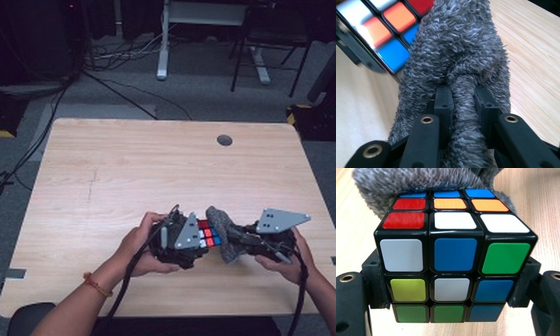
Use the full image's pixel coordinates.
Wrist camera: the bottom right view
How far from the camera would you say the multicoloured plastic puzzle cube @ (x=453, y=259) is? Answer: 0.067 m.
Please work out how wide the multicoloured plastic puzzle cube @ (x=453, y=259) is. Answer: 0.065 m.
